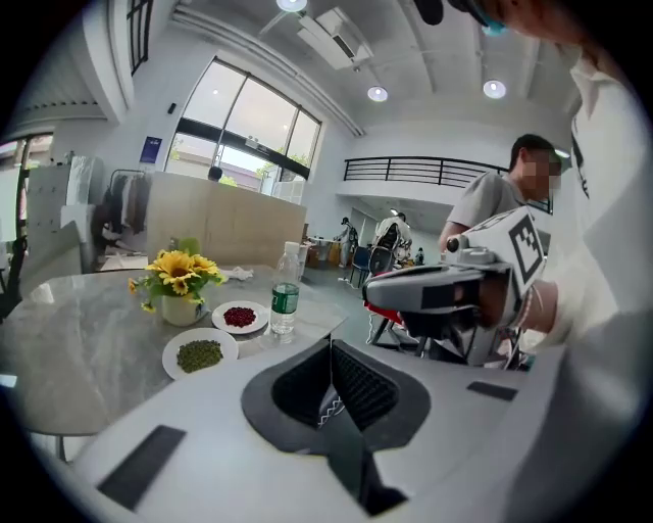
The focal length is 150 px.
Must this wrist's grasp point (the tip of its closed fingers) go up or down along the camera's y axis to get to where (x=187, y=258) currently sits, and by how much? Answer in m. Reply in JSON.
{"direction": "up", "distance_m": 0.060}

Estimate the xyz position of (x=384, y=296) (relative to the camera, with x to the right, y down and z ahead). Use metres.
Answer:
(0.044, 0.028, 0.119)

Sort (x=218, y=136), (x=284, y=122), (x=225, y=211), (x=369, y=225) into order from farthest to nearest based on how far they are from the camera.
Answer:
(x=369, y=225), (x=284, y=122), (x=218, y=136), (x=225, y=211)

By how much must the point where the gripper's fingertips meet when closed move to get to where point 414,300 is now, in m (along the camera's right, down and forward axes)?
(0.058, -0.023, 0.000)

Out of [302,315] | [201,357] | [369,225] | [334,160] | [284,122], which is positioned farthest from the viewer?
[369,225]

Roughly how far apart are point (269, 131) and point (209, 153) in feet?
5.004

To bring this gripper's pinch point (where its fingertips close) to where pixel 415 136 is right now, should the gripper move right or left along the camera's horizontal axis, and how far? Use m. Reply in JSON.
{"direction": "right", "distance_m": 2.450}

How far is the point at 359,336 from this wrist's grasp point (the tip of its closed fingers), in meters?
1.628

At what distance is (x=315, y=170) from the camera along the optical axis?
3964 mm

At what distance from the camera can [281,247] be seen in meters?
1.083

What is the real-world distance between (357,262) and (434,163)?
3.366m

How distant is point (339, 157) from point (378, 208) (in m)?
2.607

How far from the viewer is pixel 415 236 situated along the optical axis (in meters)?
5.916

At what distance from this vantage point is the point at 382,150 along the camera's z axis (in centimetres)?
399.7

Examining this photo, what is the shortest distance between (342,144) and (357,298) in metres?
4.828

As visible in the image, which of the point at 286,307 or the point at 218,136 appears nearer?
the point at 286,307

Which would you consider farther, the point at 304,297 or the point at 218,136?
the point at 218,136

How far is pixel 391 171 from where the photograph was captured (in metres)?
3.934

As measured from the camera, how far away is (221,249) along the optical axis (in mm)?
760

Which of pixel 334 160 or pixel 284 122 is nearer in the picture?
pixel 284 122

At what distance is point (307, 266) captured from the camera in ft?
12.869

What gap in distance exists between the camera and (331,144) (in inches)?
159.68

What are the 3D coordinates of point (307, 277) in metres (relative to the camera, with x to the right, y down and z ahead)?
(-0.455, 0.315, 3.120)

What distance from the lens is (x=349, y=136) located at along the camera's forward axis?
444.6 cm

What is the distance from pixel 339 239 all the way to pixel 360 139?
355.7cm

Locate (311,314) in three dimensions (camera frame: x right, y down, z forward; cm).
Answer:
(-6.0, 17.1, 49.0)

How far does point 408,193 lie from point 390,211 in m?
2.261
